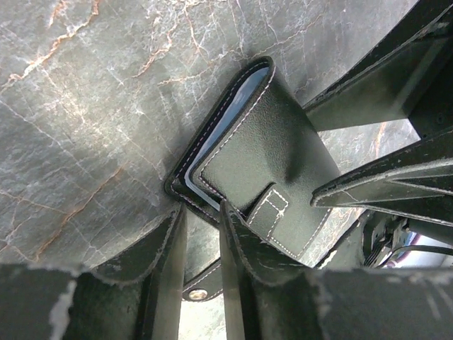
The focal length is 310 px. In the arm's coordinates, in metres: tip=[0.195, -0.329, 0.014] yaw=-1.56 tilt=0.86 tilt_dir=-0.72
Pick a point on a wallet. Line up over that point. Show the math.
Wallet: pixel (255, 162)
Spot straight below the gripper: (201, 209)
Gap right in the picture ≈ 0.027 m
Gap up in the picture ≈ 0.021 m
Picture right, in the arm's axes = (cos(yaw), sin(yaw)) = (cos(-1.56), sin(-1.56)) = (0.011, -1.000)
Picture up, in the arm's axes = (-sin(yaw), cos(yaw)) = (1.000, 0.011)
Move = gap right × picture right + gap up × picture up = 0.027 × (0.011, -1.000) + 0.021 × (1.000, 0.011) = (0.021, -0.027) m
Goal = tip + move = (0.195, -0.329) + (0.021, -0.027) = (0.216, -0.356) m
Length of the move = √(0.021² + (-0.027)²) = 0.034 m
Lined up before moving (within 0.02 m)? 0.034 ≥ 0.02, so no
